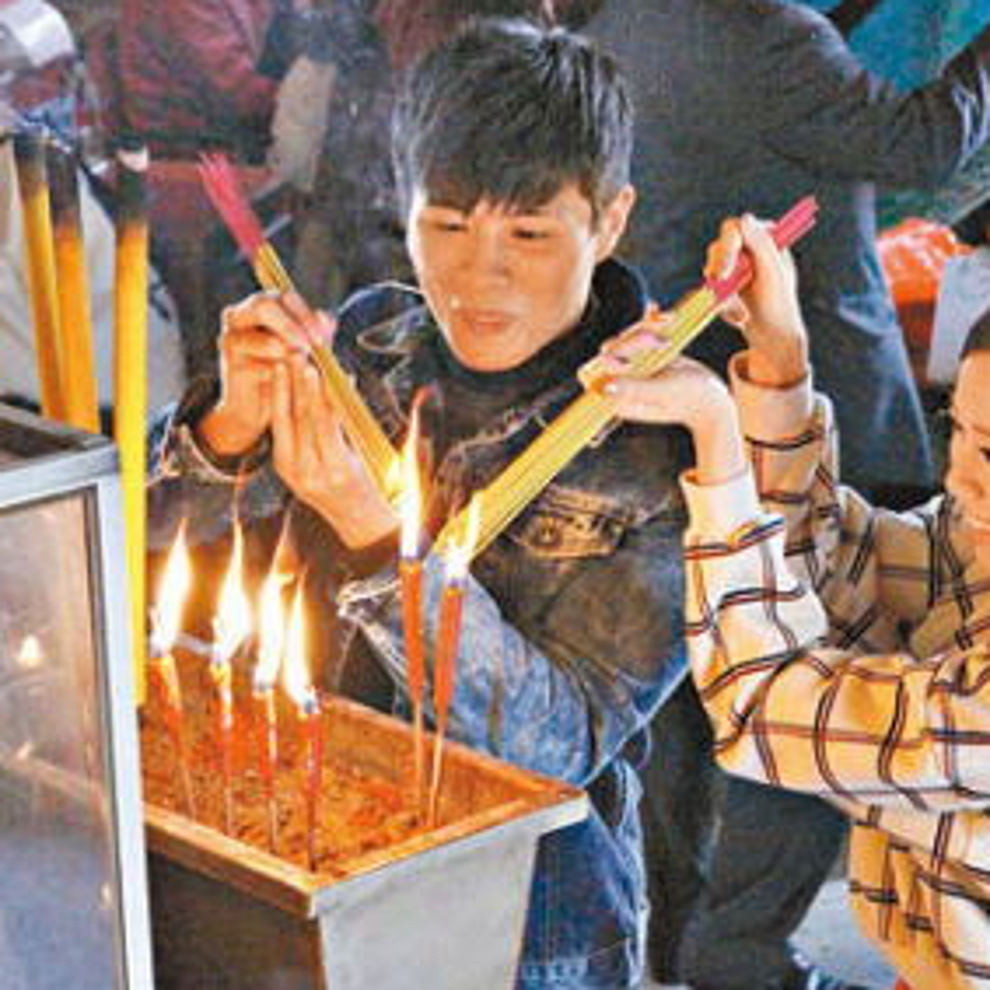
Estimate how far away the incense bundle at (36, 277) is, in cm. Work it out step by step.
Opposite edges: (27, 130), (54, 419)
True span ≈ 23.6 cm
Span in pixels = √((54 − 27)² + (419 − 130)²) = 290 px
Focal length ≈ 2520 px
Depth = focal length × true span / span in pixels = 2520 × 23.6 / 290 = 205.1 cm
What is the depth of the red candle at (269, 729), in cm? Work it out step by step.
Opposite edges: (274, 570), (267, 849)
True span ≈ 23.5 cm
Span in pixels = √((274 − 267)² + (849 − 570)²) = 279 px
Depth = focal length × true span / span in pixels = 2520 × 23.5 / 279 = 212.3 cm
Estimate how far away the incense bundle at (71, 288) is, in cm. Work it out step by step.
Opposite edges: (65, 151), (81, 429)
True span ≈ 22.0 cm
Span in pixels = √((81 − 65)² + (429 − 151)²) = 278 px
Depth = focal length × true span / span in pixels = 2520 × 22.0 / 278 = 199.4 cm
